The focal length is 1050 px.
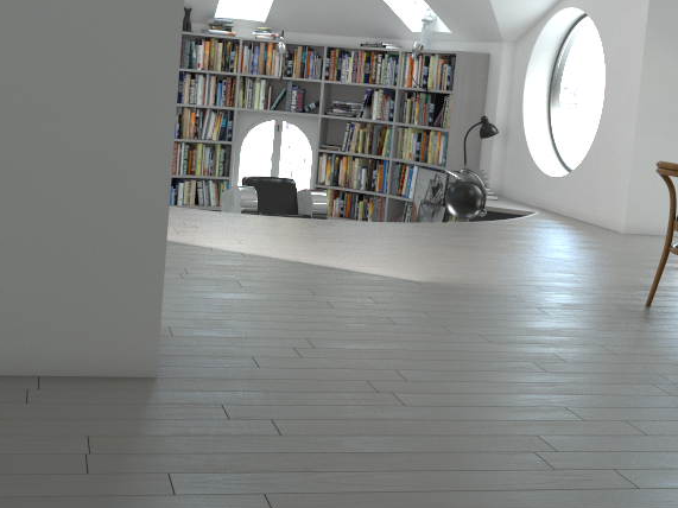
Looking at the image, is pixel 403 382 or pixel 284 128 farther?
pixel 284 128

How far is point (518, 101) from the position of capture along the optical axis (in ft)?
32.6

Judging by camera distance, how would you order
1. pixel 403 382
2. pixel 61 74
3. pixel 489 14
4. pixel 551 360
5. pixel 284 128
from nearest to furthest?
pixel 61 74 → pixel 403 382 → pixel 551 360 → pixel 489 14 → pixel 284 128

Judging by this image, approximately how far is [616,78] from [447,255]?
2840 mm

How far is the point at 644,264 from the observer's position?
21.9 feet

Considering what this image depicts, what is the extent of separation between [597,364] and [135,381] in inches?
69.8

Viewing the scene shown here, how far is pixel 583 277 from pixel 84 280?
11.4ft

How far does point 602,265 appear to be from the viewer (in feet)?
21.3

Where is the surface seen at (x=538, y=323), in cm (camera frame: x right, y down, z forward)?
(87, 30, 468)

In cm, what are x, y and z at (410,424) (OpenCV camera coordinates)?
(21, 50, 315)

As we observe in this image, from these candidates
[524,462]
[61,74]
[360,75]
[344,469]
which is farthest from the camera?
[360,75]

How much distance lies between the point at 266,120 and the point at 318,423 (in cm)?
915

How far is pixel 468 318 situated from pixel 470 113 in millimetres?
5949

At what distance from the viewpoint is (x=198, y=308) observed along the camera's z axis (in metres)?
4.37

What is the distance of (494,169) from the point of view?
10.2 meters

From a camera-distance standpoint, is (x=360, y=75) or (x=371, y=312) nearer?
(x=371, y=312)

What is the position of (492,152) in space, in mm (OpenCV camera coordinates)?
(1474, -981, 10159)

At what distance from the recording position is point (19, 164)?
313 centimetres

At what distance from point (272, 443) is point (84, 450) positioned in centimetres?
50

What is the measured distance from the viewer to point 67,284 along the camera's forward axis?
3238 millimetres

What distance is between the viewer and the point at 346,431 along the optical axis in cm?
303

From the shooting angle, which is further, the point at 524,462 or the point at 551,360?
the point at 551,360

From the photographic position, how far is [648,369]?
13.3ft
